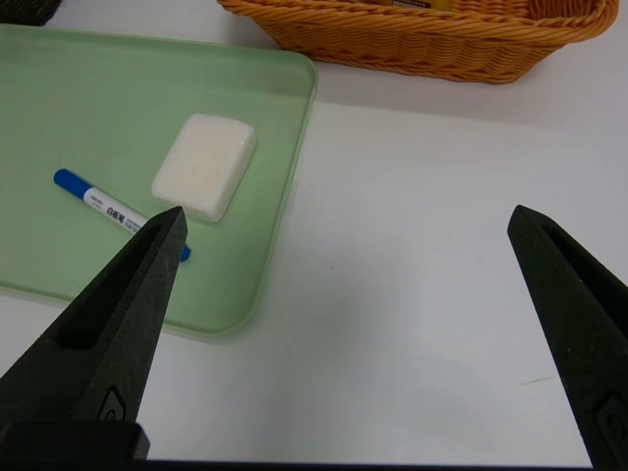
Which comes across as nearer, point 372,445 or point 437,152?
point 372,445

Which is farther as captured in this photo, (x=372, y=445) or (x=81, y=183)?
(x=81, y=183)

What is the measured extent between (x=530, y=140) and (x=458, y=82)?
8.3cm

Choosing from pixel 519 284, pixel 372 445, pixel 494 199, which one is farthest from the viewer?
pixel 494 199

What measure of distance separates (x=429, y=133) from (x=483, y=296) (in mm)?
145

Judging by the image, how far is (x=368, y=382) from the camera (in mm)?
291

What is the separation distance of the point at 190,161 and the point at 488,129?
0.249m

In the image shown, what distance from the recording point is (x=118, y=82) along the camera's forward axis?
41.5 centimetres

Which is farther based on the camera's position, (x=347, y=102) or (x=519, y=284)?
(x=347, y=102)

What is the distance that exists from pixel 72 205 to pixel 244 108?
0.174 metres

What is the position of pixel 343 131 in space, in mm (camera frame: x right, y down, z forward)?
(25, -91, 373)

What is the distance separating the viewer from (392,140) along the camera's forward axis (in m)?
0.365

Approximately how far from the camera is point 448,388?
28.5cm

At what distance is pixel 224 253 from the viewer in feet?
1.102

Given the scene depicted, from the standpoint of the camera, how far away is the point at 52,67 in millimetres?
431

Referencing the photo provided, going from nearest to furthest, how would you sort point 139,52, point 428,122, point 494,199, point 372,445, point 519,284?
point 372,445, point 519,284, point 494,199, point 428,122, point 139,52

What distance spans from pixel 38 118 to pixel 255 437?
36.1cm

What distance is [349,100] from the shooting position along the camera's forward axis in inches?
15.19

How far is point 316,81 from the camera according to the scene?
38.6cm

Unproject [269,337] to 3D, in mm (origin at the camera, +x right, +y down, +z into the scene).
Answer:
(-33, 74, 309)

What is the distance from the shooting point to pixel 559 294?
0.309ft

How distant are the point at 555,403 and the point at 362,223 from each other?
0.179 metres

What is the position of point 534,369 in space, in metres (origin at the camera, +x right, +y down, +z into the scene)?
(0.148, 0.090, 0.285)
